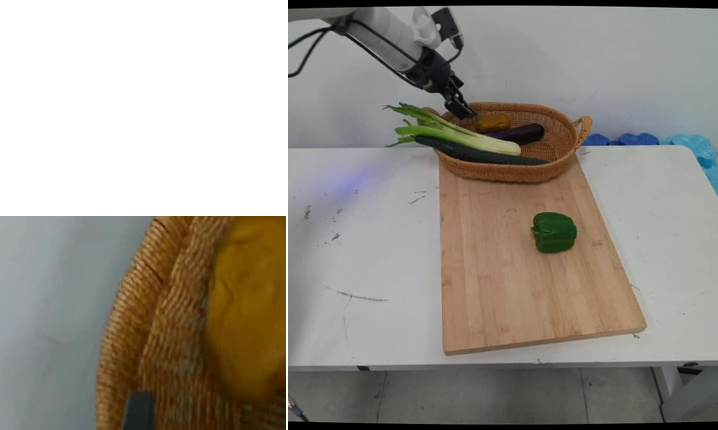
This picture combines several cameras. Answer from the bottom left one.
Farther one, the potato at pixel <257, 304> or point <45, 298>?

Point <45, 298>.

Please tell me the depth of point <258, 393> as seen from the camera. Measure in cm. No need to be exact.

Roughly 30 cm.

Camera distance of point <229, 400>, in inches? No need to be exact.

Roughly 13 in.

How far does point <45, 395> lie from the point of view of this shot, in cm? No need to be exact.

Roughly 38 cm.

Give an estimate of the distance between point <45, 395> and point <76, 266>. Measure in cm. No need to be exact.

Roughly 8 cm.

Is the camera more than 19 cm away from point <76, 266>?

Yes.

